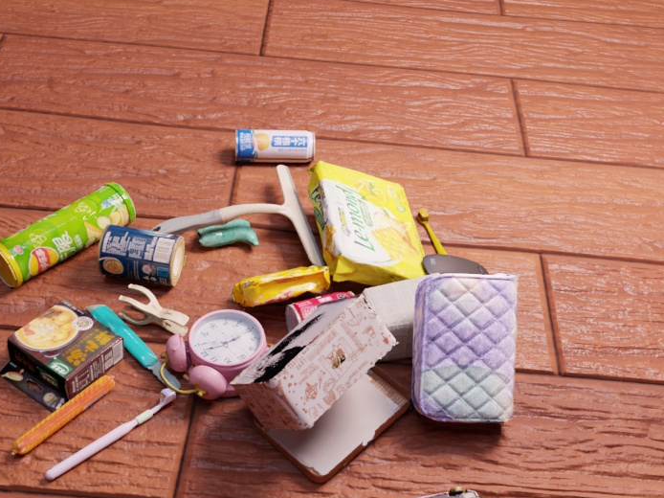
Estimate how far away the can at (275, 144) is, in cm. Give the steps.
Opposite edges: (236, 145), (315, 145)
Real span parallel to the image plane ≈ 13.4 cm
Apparent span = 315 − 236 = 79 px
Focal length ≈ 880 px
Depth = focal length × real span / apparent span = 880 × 13.4 / 79 = 149.3 cm
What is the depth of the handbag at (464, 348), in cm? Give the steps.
Opposite edges: (464, 273), (464, 423)
Real span parallel to the image plane ≈ 19.4 cm
Apparent span = 423 − 273 = 150 px
Depth = focal length × real span / apparent span = 880 × 19.4 / 150 = 113.8 cm
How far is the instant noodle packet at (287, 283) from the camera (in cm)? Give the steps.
Opposite edges: (232, 296), (330, 276)
Real span parallel to the image plane ≈ 14.1 cm
Apparent span = √((330 − 232)² + (296 − 276)²) = 100 px
Depth = focal length × real span / apparent span = 880 × 14.1 / 100 = 124.1 cm
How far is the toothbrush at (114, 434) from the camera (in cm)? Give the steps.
Opposite edges: (48, 480), (174, 391)
Real span parallel to the image plane ≈ 19.4 cm
Apparent span = √((174 − 48)² + (480 − 391)²) = 154 px
Depth = focal length × real span / apparent span = 880 × 19.4 / 154 = 110.9 cm
